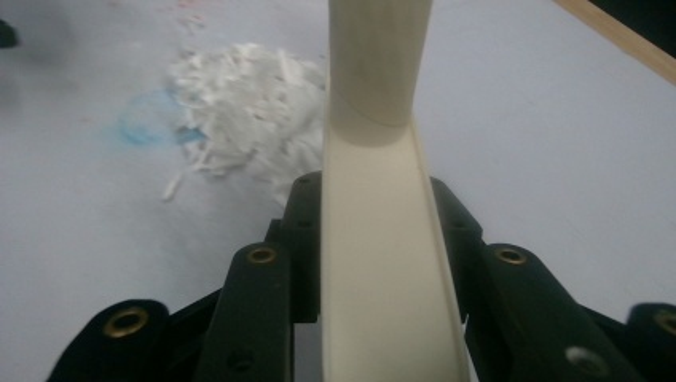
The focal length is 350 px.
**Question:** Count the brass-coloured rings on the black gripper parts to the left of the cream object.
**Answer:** Two rings

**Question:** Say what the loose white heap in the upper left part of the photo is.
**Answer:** It is a pile of thin white shreds.

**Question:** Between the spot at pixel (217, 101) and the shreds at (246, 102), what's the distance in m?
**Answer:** Roughly 0.017 m in a straight line.

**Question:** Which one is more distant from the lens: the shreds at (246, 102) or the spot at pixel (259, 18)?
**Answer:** The spot at pixel (259, 18) is more distant.

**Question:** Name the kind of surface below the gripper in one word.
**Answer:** Table

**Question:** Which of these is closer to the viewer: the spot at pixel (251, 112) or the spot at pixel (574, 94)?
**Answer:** That's the spot at pixel (251, 112).

